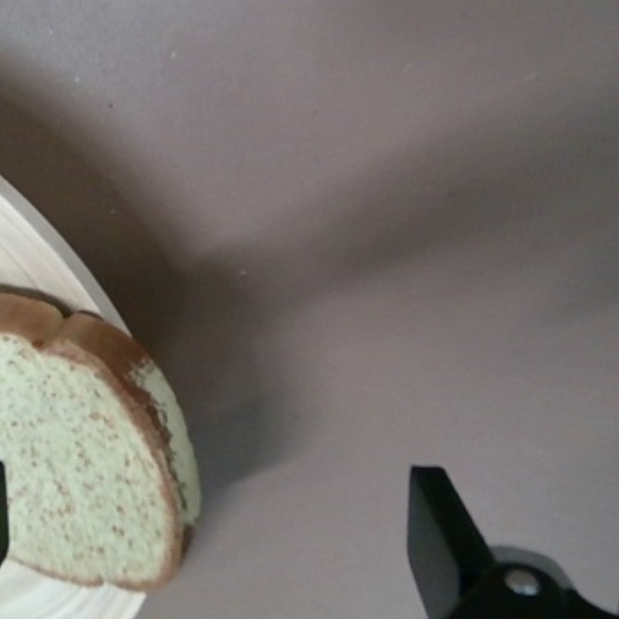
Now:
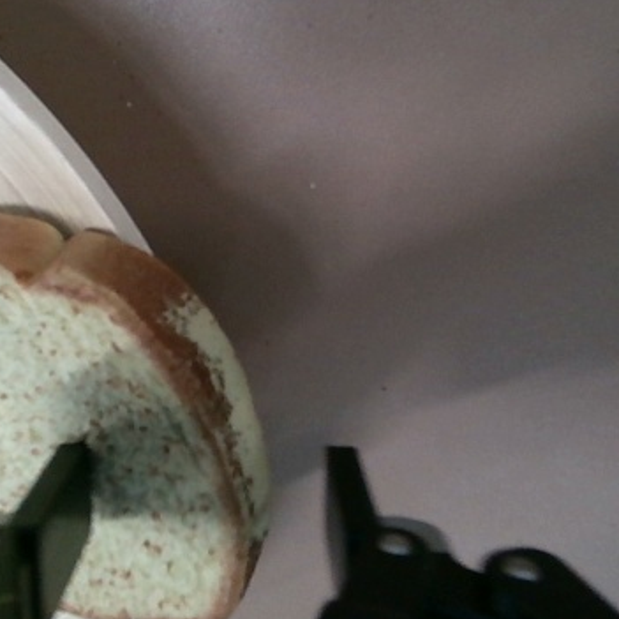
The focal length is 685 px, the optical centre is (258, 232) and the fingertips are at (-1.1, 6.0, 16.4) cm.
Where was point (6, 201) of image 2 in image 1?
[24, 285]
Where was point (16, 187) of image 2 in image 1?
[32, 277]
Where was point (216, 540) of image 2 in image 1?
[160, 525]
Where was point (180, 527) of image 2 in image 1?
[136, 516]
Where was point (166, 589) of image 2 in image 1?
[128, 560]
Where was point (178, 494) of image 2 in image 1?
[134, 494]
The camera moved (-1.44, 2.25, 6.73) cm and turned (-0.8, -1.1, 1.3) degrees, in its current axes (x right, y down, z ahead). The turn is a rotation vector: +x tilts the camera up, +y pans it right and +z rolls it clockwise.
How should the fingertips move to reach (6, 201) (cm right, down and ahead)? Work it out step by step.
In image 1: (24, 285)
Lens distortion: small
With the camera's turn undone = (24, 285) rotated by (0.8, 1.1, -1.3) degrees = (40, 280)
Disparity in y = 280 - 201 = 79 px
Pixels from centre = 280 - 232 = 48 px
Depth = (focal length * move down - pixels from centre * move ahead) / disparity = (685 * 2.25 - 48 * 6.73) / 79 = (1541.25 - 323.04) / 79 = 1218.21 / 79 = 15.4 cm
Right of the camera = (x - centre x) * depth / focal length = (6 - 258) * 15.4 / 685 = -5.7 cm
Down from the camera = (y - centre y) * depth / focal length = (201 - 232) * 15.4 / 685 = -0.7 cm
Offset = (right, down, depth) - fingertips = (-5.7, -0.7, 15.4) - (-1.1, 6.0, 16.4) = (-4.6, -6.7, -1.0) cm
If I closed now, would that point be between the fingertips? no
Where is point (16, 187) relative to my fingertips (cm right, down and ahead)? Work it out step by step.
In image 1: (32, 277)
Lens distortion: small
With the camera's turn undone = (32, 277) rotated by (0.8, 1.1, -1.3) degrees = (48, 272)
Disparity in y = 272 - 187 = 85 px
Pixels from centre = 272 - 232 = 40 px
Depth = (focal length * move down - pixels from centre * move ahead) / disparity = (685 * 2.25 - 40 * 6.73) / 85 = (1541.25 - 269.2) / 85 = 1272.05 / 85 = 15.0 cm
Right of the camera = (x - centre x) * depth / focal length = (16 - 258) * 15.0 / 685 = -5.3 cm
Down from the camera = (y - centre y) * depth / focal length = (187 - 232) * 15.0 / 685 = -1.0 cm
Offset = (right, down, depth) - fingertips = (-5.3, -1.0, 15.0) - (-1.1, 6.0, 16.4) = (-4.2, -7.0, -1.4) cm
If I closed now, would that point be between the fingertips? no
